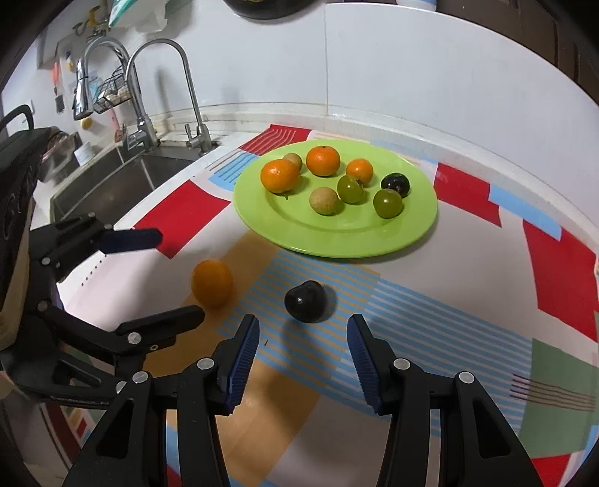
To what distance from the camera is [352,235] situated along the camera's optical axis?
18.7 centimetres

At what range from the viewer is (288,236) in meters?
0.184

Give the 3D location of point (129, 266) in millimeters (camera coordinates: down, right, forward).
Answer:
(10, -182, 191)

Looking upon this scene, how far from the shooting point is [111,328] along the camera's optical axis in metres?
0.148

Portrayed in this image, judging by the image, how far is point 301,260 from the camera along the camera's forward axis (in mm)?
187

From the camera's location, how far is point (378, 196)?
0.657 feet

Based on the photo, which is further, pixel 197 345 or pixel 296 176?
pixel 296 176

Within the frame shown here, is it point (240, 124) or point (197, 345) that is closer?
point (197, 345)

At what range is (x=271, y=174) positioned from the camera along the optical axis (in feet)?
0.717

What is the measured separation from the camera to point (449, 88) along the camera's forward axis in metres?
0.194

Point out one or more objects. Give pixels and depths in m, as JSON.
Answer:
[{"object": "dark plum", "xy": [305, 301], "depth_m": 0.141}]

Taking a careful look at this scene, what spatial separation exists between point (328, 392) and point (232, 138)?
0.442 m

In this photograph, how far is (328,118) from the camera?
31.5 cm

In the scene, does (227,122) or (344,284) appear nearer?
(344,284)

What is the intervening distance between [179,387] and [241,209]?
0.169 metres

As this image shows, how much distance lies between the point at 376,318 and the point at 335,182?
0.160m

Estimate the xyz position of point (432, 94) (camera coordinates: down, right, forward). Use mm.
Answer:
(-218, 174, 214)

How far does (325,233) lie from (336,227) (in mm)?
18
